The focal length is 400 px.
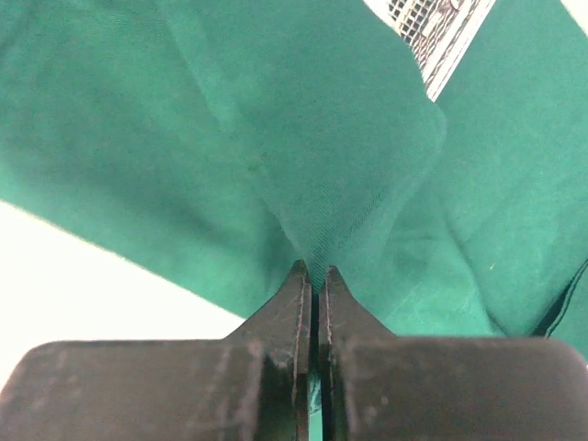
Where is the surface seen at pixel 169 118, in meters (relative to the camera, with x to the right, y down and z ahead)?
(-0.061, -0.050, 0.201)

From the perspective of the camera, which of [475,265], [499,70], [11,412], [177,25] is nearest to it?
[11,412]

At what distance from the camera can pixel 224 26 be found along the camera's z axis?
18.8cm

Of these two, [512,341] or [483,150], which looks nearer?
[512,341]

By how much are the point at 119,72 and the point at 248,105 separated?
61mm

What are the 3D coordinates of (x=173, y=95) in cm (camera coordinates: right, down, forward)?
(-5.8, -6.1, 19.7)

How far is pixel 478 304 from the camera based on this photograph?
0.319 meters

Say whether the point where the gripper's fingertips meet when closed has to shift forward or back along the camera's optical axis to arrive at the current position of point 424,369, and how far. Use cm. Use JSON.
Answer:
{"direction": "back", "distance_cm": 11.7}

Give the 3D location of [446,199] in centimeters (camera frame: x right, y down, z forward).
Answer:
(11.7, -1.6, 29.6)

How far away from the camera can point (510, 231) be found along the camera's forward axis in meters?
0.312

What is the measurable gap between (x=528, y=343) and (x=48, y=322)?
12.86 inches

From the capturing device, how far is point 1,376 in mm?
299

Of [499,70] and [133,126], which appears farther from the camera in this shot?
[499,70]

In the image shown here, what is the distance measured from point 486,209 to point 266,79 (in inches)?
8.24

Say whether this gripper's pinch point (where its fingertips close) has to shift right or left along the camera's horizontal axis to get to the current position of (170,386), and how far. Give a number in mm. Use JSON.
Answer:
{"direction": "left", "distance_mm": 18}

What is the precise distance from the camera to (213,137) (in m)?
0.205

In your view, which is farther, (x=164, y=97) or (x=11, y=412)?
(x=164, y=97)

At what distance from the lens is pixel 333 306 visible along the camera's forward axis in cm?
9.8

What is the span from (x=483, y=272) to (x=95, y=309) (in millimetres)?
302

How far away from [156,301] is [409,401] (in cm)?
28.8

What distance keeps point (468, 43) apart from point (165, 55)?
0.193 meters

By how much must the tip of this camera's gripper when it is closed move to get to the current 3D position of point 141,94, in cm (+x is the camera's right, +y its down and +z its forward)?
(-8.1, -8.0, 4.6)

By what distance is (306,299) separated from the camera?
0.104 metres

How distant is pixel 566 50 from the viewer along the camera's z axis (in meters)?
0.269

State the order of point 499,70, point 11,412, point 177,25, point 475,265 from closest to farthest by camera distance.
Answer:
point 11,412, point 177,25, point 499,70, point 475,265

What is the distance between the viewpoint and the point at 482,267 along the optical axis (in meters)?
0.320

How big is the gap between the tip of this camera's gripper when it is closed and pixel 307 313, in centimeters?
5.3
